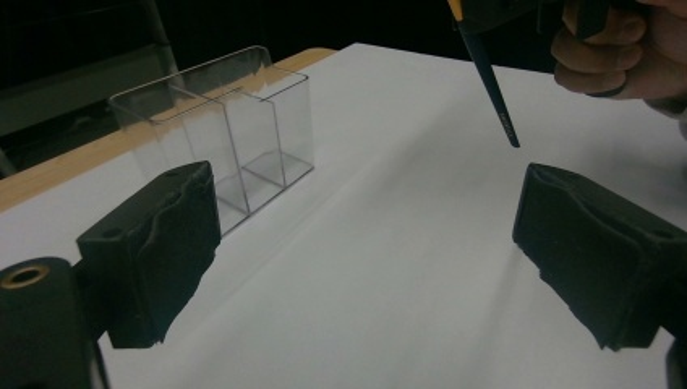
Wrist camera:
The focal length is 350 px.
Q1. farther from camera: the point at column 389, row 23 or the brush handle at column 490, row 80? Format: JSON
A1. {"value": "point at column 389, row 23"}

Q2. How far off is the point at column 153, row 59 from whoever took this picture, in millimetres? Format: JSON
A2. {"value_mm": 1652}

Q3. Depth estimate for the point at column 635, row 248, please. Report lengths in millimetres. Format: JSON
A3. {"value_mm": 63}

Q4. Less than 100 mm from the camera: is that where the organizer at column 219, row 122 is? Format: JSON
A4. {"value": false}

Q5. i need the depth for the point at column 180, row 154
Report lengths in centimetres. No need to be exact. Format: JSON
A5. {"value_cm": 21}

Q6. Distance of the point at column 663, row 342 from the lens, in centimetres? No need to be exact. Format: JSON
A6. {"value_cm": 19}

